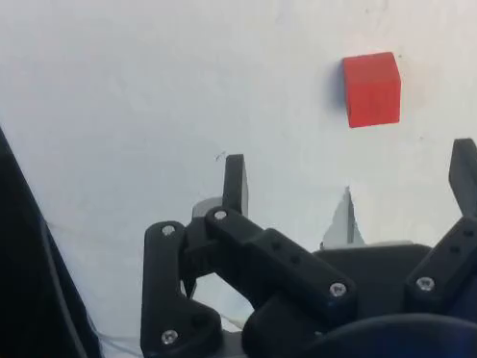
Operator: Can you estimate how wide the red cube actually is?
Robot: 2.0 inches
Operator: How much distance separates the camera from the white cloth?
Robot: 23.9 inches
Operator: What is the distance between the white cloth @ column 161, row 96 and the red cube @ column 371, row 89, measured point to point?
Robot: 8.6 inches
